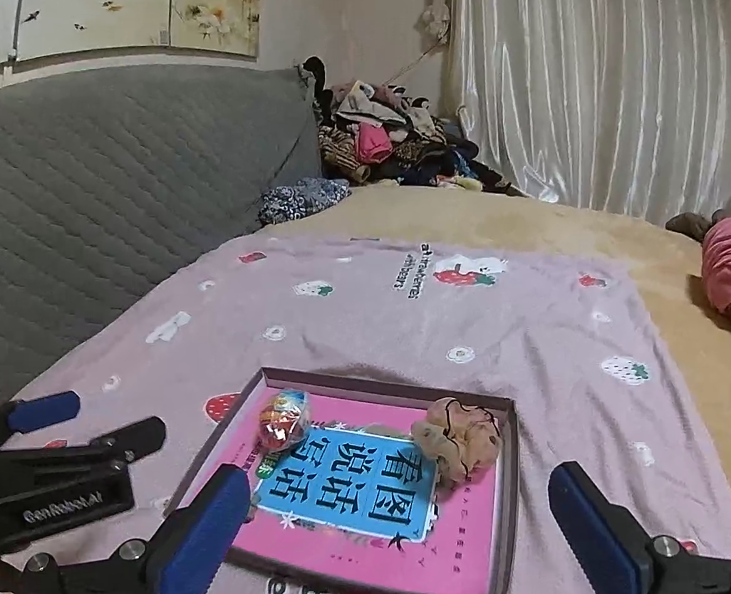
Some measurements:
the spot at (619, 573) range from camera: 5.3 cm.
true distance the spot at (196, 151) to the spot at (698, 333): 129.8 cm.
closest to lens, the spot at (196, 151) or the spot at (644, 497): The spot at (644, 497).
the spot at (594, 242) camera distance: 95.4 cm.
